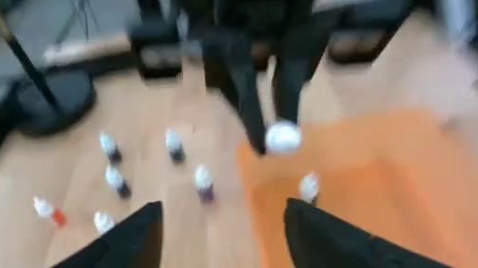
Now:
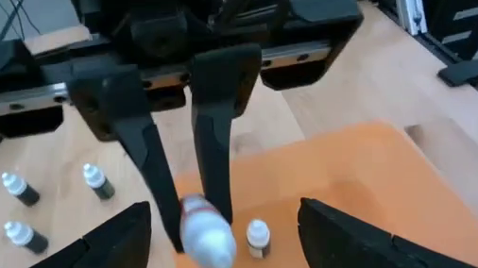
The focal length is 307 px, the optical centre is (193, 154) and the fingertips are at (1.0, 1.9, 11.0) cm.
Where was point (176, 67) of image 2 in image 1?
[269, 39]
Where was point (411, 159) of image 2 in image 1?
[440, 141]
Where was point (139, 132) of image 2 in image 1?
[244, 77]
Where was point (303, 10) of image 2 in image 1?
[366, 8]
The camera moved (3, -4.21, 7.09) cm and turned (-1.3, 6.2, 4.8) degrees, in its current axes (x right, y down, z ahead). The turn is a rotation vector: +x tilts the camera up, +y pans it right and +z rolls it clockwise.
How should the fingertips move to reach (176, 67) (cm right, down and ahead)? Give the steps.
Same point in image 1: (269, 39)
Lens distortion: small
Without the rotation = (269, 39) rotated by (1.3, -6.2, -4.8) degrees = (225, 29)
Shift in x = 225 - 176 = 49 px
Pixels from centre = 225 - 193 = 32 px
Depth = (focal length × move right - pixels from centre × move ahead) / shift = (307 × 3 - 32 × 7.09) / 49 = (921 - 226.88) / 49 = 694.12 / 49 = 14.2 cm
Right of the camera = (x - centre x) × depth / focal length = (176 - 193) × 14.2 / 307 = -0.8 cm
Down from the camera = (y - centre y) × depth / focal length = (67 - 154) × 14.2 / 307 = -4.0 cm
From the fingertips = (right, down, depth) - fingertips = (-0.8, -4.0, 14.2) - (1.0, 1.9, 11.0) = (-1.8, -5.9, 3.2) cm
Would the fingertips close on that exact spot? no
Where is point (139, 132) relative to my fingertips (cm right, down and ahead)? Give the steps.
Same point in image 1: (244, 77)
Lens distortion: small
Without the rotation = (244, 77) rotated by (1.3, -6.2, -4.8) degrees = (204, 68)
Shift in x = 204 - 139 = 65 px
Pixels from centre = 204 - 193 = 11 px
Depth = (focal length × move right - pixels from centre × move ahead) / shift = (307 × 3 - 11 × 7.09) / 65 = (921 - 77.99) / 65 = 843.01 / 65 = 13.0 cm
Right of the camera = (x - centre x) × depth / focal length = (139 - 193) × 13.0 / 307 = -2.3 cm
Down from the camera = (y - centre y) × depth / focal length = (132 - 154) × 13.0 / 307 = -0.9 cm
From the fingertips = (right, down, depth) - fingertips = (-2.3, -0.9, 13.0) - (1.0, 1.9, 11.0) = (-3.3, -2.8, 2.0) cm
Would the fingertips close on that exact spot? no
